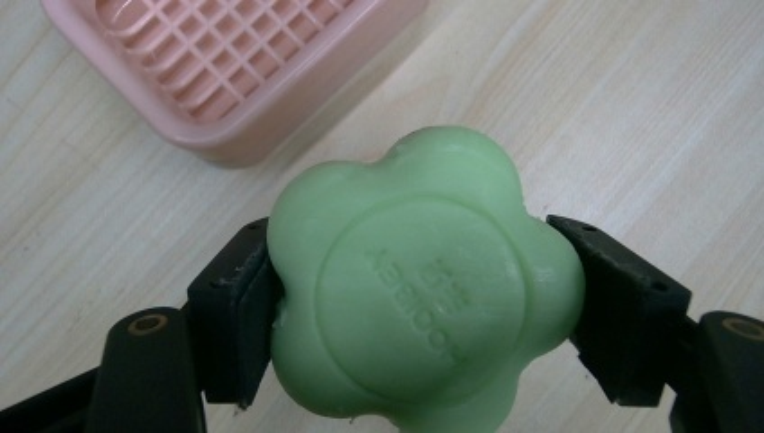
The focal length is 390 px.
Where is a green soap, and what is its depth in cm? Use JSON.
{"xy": [433, 280], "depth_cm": 6.9}
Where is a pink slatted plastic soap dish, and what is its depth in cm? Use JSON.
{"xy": [226, 67], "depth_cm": 13.9}
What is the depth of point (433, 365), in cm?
7.0
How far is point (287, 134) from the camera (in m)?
0.150
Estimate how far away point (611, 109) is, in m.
0.164
